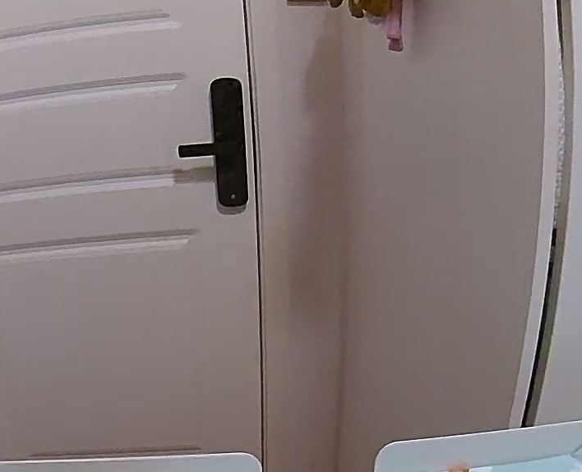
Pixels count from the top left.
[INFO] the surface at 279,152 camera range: 1.33m
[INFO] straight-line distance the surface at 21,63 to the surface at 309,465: 1.22m
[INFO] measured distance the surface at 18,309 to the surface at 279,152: 0.69m
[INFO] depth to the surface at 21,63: 1.20m
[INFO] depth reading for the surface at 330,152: 1.35m
